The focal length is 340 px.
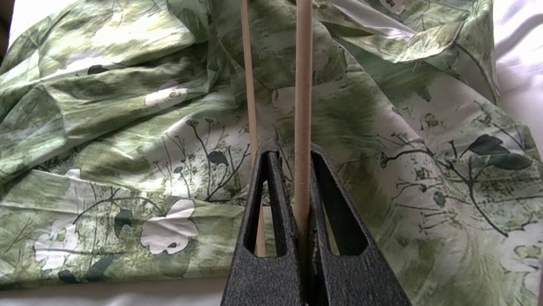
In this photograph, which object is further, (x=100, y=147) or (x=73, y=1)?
(x=73, y=1)

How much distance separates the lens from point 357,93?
22.0cm

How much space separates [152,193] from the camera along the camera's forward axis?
292mm

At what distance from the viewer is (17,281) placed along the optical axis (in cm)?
27.0

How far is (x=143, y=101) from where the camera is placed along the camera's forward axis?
33.7cm

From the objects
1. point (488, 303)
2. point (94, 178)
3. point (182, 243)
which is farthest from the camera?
point (94, 178)

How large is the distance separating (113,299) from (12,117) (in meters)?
0.241

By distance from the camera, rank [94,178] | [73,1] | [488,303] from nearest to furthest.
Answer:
[488,303] → [94,178] → [73,1]

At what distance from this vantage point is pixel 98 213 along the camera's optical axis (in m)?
0.293

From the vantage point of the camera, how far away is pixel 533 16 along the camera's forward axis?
32.7 cm

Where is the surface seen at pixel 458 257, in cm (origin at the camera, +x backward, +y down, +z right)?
(-21.7, 6.7, 12.0)

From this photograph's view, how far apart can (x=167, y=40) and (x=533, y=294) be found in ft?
1.249

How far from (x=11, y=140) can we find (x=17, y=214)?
0.090 m

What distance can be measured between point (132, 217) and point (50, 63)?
0.229m

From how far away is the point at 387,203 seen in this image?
0.238 m

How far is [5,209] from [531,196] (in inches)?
17.04

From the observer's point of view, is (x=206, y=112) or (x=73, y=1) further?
(x=73, y=1)

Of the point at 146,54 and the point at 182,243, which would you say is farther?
the point at 146,54

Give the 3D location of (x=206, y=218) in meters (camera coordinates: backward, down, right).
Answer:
(-0.264, 0.052, -0.051)

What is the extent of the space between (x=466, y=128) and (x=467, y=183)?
0.038 meters

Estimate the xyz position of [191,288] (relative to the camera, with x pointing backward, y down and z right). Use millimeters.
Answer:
(-249, 101, -60)

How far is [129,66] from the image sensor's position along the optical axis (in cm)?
36.6

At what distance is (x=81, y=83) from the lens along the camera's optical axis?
347 mm
